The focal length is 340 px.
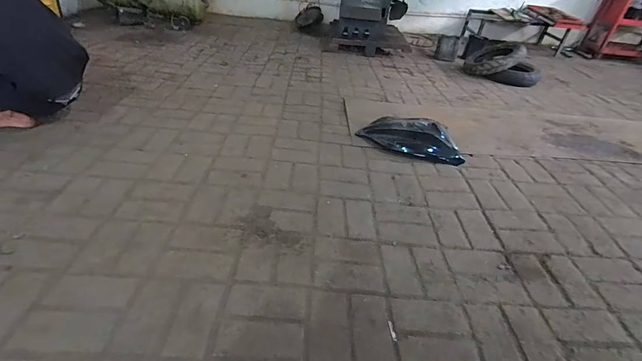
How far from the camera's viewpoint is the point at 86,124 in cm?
148.3

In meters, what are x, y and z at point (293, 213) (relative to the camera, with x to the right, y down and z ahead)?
(-0.095, 0.115, 1.153)

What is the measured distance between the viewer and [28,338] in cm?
71.2

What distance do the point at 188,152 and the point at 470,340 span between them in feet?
3.965

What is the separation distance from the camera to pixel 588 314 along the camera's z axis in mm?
901

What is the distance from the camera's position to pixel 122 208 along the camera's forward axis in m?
1.085

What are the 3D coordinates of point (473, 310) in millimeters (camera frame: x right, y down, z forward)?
(402, 342, 889)

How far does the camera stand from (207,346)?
2.417ft

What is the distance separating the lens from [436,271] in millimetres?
1006

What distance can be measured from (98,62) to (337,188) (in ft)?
5.918

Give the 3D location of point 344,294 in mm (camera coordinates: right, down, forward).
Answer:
(61, 300, 887)

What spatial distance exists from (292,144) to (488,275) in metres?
0.936

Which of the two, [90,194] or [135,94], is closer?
[90,194]

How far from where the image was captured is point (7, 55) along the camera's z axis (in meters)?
1.293

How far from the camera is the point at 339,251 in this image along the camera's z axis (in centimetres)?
103.3

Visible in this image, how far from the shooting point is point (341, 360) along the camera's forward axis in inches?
29.37

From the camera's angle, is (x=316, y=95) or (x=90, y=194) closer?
(x=90, y=194)

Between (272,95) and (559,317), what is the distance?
171.6cm

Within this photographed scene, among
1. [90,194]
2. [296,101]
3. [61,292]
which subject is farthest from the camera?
[296,101]

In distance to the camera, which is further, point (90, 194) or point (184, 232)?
point (90, 194)

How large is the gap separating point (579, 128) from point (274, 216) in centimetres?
202.4

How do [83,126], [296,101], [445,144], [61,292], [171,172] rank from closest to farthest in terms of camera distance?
[61,292] → [171,172] → [83,126] → [445,144] → [296,101]

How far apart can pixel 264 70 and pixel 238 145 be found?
3.567ft
